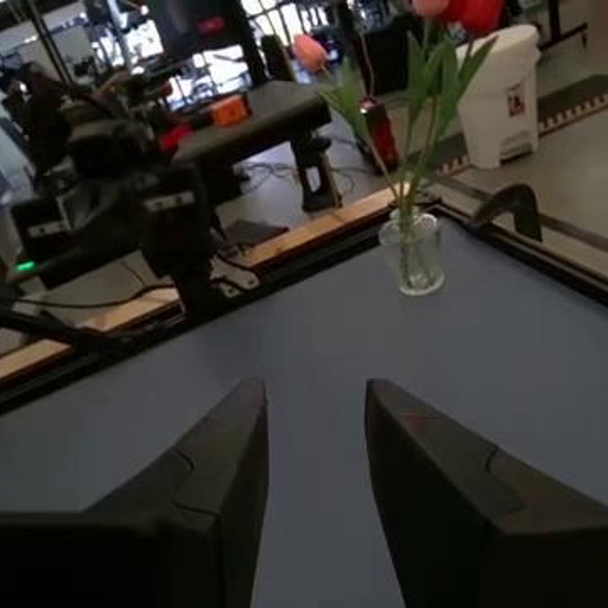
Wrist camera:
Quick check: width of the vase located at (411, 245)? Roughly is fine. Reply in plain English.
I'd say 0.06 m.
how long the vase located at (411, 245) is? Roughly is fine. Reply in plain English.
0.08 m or so.
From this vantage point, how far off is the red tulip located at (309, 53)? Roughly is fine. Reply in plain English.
Its depth is about 0.64 m.
